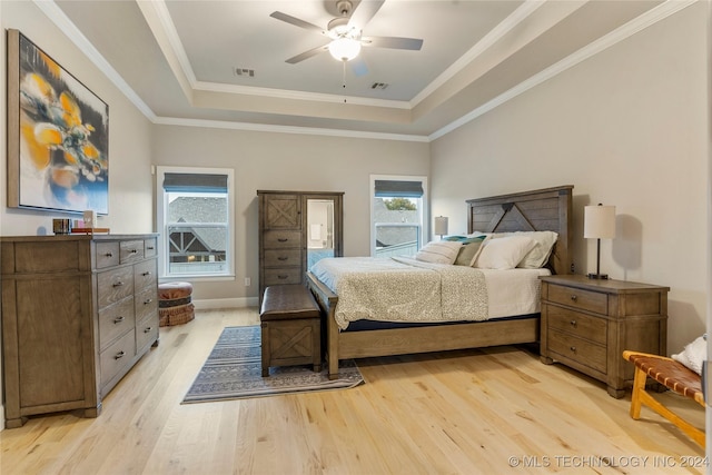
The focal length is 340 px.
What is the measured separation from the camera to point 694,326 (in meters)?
2.34

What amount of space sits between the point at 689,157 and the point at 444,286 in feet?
6.26

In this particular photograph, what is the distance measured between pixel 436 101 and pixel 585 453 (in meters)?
3.94

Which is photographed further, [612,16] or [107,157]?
[107,157]

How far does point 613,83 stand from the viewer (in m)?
2.86

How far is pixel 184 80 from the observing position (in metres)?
3.88

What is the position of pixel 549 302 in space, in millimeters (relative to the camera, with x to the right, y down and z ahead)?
(1657, 554, 2908)

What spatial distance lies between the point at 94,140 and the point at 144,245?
101cm

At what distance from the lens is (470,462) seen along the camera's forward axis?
168cm

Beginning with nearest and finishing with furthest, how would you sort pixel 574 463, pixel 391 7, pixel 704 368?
pixel 704 368 < pixel 574 463 < pixel 391 7

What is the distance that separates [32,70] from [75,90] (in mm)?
520

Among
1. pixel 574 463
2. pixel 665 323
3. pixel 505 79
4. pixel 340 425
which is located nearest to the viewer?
pixel 574 463

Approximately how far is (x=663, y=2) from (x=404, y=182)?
3.74 metres

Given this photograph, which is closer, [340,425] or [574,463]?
[574,463]

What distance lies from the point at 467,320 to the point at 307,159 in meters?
3.54

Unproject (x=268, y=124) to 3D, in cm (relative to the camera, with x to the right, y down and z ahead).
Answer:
(-130, -169, 505)

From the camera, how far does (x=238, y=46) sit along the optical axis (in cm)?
347

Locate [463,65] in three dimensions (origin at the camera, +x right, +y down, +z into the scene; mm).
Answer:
(1208, -1940, 3811)

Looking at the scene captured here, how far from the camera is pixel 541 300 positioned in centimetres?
300

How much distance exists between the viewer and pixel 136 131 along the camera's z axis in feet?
13.6

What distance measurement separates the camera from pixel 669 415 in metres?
1.88

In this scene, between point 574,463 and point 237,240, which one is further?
point 237,240

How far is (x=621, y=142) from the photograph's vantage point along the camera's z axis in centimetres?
281
